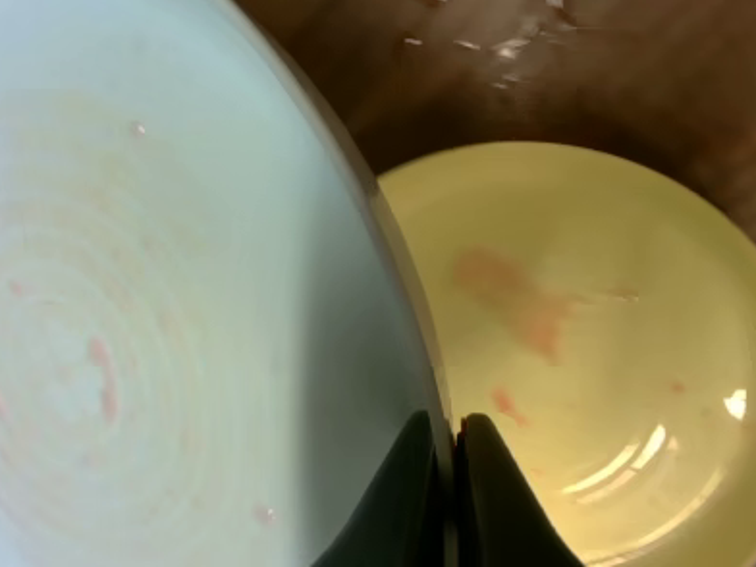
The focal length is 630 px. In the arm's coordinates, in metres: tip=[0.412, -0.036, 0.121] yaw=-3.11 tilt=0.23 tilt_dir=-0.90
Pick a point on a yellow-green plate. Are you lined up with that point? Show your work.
Yellow-green plate: at (618, 317)
Where the gripper would land: (499, 231)
Offset right in the image ≈ 0.042 m
Offset up in the image ≈ -0.029 m
Image right, in the arm's axes = (cos(yaw), sin(yaw)) = (cos(-3.11), sin(-3.11)) = (-1.000, -0.032)
Image up, in the arm's axes = (-sin(yaw), cos(yaw)) = (0.032, -1.000)
Move = offset right · image right + offset up · image up = 0.042 · (-1.000, -0.032) + (-0.029) · (0.032, -1.000) = (-0.043, 0.028) m
New position = tip + move = (0.412, -0.036) + (-0.043, 0.028) = (0.369, -0.008) m
Distance to move = √((-0.043)² + 0.028²) = 0.051 m
Lined up (within 0.02 m)? 0.051 ≥ 0.02, so no
